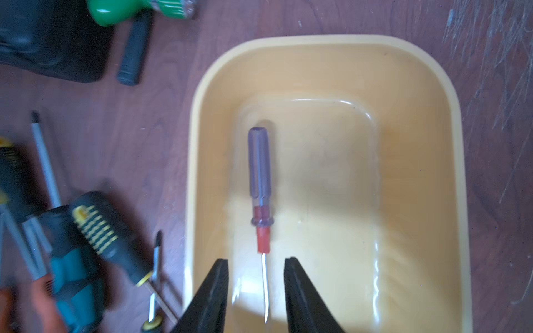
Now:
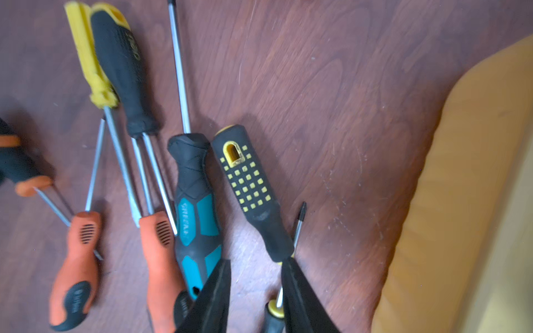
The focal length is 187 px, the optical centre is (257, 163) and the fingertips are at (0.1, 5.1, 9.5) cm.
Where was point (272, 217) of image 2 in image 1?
[120, 251]
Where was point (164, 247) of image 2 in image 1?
[52, 299]
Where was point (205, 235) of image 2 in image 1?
[73, 280]
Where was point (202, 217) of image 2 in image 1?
[69, 267]
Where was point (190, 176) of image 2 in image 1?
[59, 239]
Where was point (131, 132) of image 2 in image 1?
[19, 218]
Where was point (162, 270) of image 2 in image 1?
[51, 318]
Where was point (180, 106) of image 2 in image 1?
[50, 189]
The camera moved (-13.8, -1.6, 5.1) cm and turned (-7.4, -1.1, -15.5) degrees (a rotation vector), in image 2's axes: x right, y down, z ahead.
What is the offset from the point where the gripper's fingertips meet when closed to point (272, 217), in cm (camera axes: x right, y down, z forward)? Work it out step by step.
Match in image 1: (120, 251)
Lens distortion: small
Without the rotation = (120, 251) rotated by (7.4, 1.1, 15.5) degrees = (116, 186)
Parallax in x = 116 − 272 = -156 px
Pixels from centre = 116 − 257 = -141 px
Depth = (focal length × move right − pixels from centre × move ahead) ÷ parallax = (187 × (-13.8) − (-141) × 5.1) ÷ (-156) = (-2580.6 − (-719.1)) ÷ (-156) = -1861.5 ÷ (-156) = 11.9 cm
Right of the camera ≈ 0.9 cm
Down from the camera ≈ 3.2 cm
Offset = (right, down, depth) − fingertips = (0.9, 3.2, 11.9) − (0.1, 5.1, 9.5) = (0.8, -1.9, 2.4) cm
Between the fingers? no
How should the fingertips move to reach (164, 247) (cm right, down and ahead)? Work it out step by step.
Match in image 1: (52, 299)
Lens distortion: small
Without the rotation = (52, 299) rotated by (7.4, 1.1, 15.5) degrees = (48, 211)
Parallax in x = 48 − 164 = -116 px
Pixels from centre = 48 − 257 = -209 px
Depth = (focal length × move right − pixels from centre × move ahead) ÷ parallax = (187 × (-13.8) − (-209) × 5.1) ÷ (-116) = (-2580.6 − (-1065.9)) ÷ (-116) = -1514.7 ÷ (-116) = 13.1 cm
Right of the camera ≈ -6.5 cm
Down from the camera ≈ 5.4 cm
Offset = (right, down, depth) − fingertips = (-6.5, 5.4, 13.1) − (0.1, 5.1, 9.5) = (-6.6, 0.3, 3.6) cm
Between the fingers? no
